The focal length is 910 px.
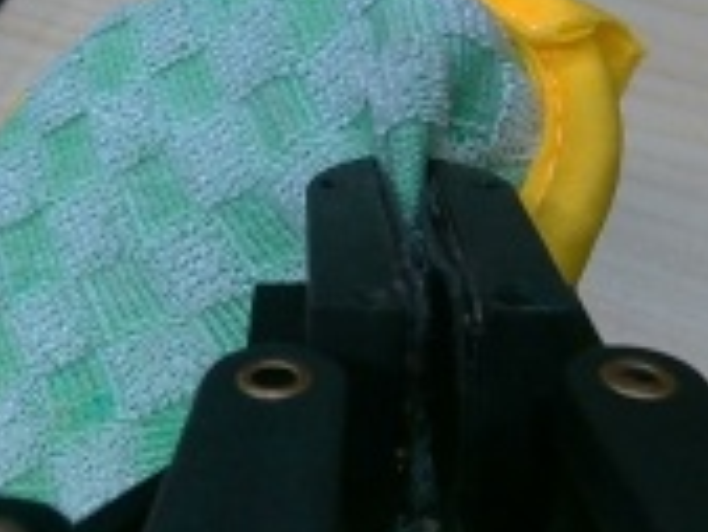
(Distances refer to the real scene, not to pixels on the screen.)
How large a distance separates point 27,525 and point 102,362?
0.207 feet

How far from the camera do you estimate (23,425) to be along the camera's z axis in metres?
0.125

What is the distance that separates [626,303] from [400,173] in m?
0.129

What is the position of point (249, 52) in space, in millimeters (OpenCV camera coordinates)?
(-16, -32, 135)

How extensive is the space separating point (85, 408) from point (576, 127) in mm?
81

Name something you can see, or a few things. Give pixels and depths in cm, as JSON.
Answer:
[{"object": "green cloth", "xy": [148, 245], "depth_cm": 12.9}]

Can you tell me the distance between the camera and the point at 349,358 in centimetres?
7.9

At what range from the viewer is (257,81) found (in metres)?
0.132

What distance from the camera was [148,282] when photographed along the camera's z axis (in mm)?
126

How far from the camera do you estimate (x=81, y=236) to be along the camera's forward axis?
13.5 cm

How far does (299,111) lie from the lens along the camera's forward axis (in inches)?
4.97

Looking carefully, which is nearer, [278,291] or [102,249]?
[278,291]

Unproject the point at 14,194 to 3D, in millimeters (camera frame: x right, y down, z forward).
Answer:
(-56, -12, 148)

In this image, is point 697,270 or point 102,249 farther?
point 697,270

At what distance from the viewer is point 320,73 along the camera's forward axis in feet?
0.417

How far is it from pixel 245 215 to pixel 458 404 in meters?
0.053

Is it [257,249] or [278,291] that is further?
[257,249]

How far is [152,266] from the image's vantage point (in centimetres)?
12.7
